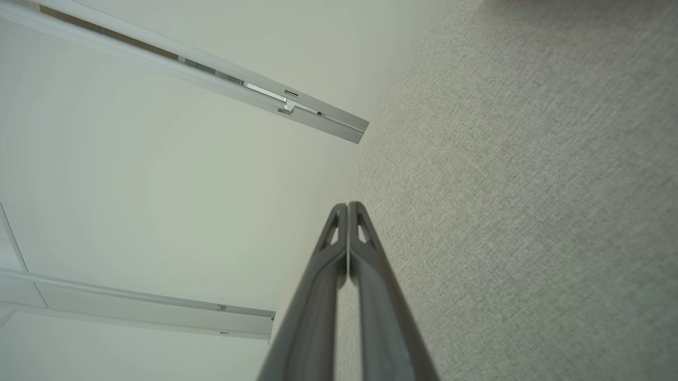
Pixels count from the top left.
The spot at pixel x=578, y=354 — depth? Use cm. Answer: 11.2 cm.
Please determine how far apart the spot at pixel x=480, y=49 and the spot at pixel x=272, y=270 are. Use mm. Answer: 1063 mm.
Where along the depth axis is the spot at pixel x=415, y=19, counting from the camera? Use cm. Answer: 59.9 cm.
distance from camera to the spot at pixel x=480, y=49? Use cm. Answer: 21.6 cm.
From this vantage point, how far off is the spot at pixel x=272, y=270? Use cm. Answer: 109.1 cm.
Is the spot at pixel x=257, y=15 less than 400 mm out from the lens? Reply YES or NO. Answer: NO.
